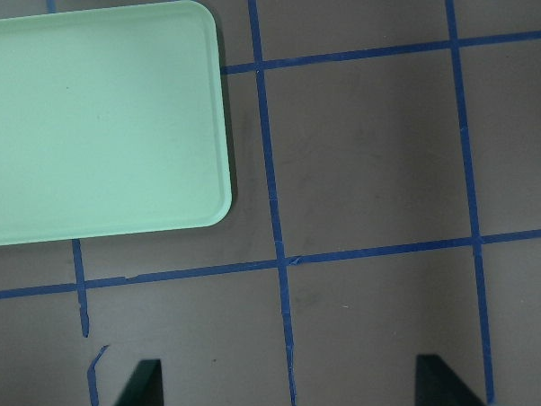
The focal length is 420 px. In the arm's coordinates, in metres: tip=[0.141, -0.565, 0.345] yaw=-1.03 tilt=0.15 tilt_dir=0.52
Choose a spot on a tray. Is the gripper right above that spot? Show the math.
Tray: pixel (96, 129)
Where the gripper would land: (267, 278)
Gap right in the picture ≈ -0.201 m
Gap up in the picture ≈ 0.185 m
Picture right, in the arm's axes = (cos(yaw), sin(yaw)) = (cos(-1.03), sin(-1.03)) = (0.515, -0.857)
Picture up, in the arm's axes = (-sin(yaw), cos(yaw)) = (0.857, 0.515)
Move = gap right * picture right + gap up * picture up = -0.201 * (0.515, -0.857) + 0.185 * (0.857, 0.515) = (0.055, 0.268) m
Target = tip + move = (0.141, -0.565) + (0.055, 0.268) = (0.196, -0.297) m
Length of the move = sqrt(0.055^2 + 0.268^2) = 0.274 m
Lined up (within 0.02 m)? 0.274 >= 0.02, so no
